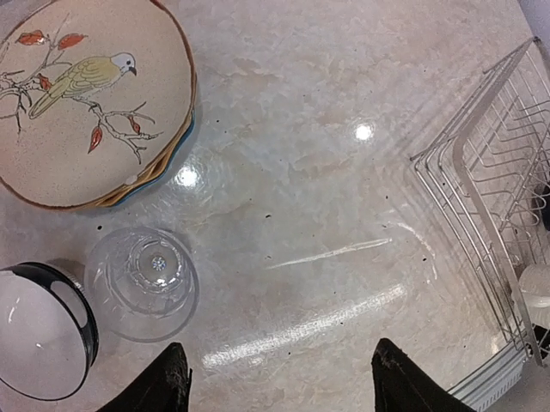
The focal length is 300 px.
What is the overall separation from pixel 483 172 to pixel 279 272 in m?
0.32

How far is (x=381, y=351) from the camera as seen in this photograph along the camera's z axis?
0.09 m

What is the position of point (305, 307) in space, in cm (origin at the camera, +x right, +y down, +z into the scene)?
(3.1, 10.6, 30.6)

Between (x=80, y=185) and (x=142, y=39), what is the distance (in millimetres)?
133

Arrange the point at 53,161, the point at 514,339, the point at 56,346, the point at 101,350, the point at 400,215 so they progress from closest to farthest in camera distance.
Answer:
the point at 56,346 < the point at 53,161 < the point at 101,350 < the point at 400,215 < the point at 514,339

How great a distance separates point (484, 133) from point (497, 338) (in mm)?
339

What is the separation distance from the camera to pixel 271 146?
0.973ft

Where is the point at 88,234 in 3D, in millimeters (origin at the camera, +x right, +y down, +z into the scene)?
(-182, 27, 258)

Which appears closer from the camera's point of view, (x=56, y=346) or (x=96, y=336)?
(x=56, y=346)

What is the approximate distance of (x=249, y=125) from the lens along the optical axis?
0.29 m

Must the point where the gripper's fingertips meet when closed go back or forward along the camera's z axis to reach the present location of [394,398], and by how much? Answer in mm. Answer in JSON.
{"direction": "back", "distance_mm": 19}

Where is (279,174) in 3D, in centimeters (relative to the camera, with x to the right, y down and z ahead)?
(0.4, -3.2, 29.9)

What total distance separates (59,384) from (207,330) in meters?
0.15

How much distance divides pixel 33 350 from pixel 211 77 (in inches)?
11.56

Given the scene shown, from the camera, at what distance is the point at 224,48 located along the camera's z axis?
0.933ft

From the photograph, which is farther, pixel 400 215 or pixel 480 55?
pixel 480 55

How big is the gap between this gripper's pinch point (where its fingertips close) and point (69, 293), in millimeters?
184

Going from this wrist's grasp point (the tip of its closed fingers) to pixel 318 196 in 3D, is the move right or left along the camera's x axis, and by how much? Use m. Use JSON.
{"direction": "right", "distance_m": 0.042}

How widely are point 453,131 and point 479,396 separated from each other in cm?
45.8

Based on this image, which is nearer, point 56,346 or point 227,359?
point 56,346

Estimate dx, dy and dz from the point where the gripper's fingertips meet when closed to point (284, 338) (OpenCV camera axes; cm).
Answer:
(0.7, 8.9, 20.8)

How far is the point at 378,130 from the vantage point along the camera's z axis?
1.062ft

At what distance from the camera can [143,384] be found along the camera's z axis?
0.217 ft

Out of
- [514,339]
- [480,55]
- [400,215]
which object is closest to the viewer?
[400,215]

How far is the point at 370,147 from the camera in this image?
321 millimetres

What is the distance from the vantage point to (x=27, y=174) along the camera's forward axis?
0.605ft

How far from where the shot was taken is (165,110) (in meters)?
0.22
